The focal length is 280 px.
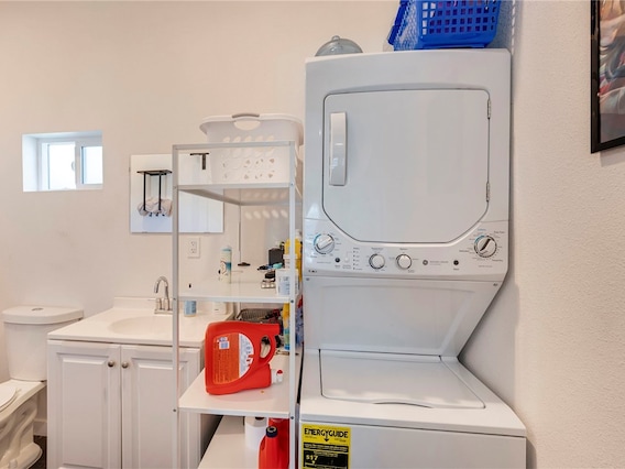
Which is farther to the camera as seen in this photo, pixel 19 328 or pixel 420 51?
pixel 19 328

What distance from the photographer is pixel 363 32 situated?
171 cm

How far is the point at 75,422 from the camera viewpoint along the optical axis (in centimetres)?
140

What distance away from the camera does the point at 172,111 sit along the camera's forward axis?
1.79 m

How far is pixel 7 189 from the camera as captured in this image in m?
1.89

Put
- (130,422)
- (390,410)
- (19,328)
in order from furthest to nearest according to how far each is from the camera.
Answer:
(19,328) → (130,422) → (390,410)

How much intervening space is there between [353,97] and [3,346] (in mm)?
2826

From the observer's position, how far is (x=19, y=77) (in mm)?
1876

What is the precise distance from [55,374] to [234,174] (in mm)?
1440

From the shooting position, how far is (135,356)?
1.36 m

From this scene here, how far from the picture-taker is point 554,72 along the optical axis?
827 millimetres

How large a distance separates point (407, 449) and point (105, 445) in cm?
154

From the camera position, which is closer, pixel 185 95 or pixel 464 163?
pixel 464 163

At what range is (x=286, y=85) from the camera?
1.73 metres

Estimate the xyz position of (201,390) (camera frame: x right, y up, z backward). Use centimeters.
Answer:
(-41, -57, -101)

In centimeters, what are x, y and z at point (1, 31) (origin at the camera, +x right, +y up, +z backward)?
(-220, 144, -188)

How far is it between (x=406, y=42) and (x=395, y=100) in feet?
1.19

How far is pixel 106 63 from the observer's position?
1.83 meters

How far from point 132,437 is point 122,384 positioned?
28cm

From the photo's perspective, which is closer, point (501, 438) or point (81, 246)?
point (501, 438)

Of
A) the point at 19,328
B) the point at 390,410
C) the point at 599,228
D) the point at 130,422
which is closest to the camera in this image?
the point at 599,228

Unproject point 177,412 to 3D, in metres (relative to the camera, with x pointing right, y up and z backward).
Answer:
(-0.45, -0.58, -0.91)

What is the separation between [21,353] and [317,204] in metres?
2.09
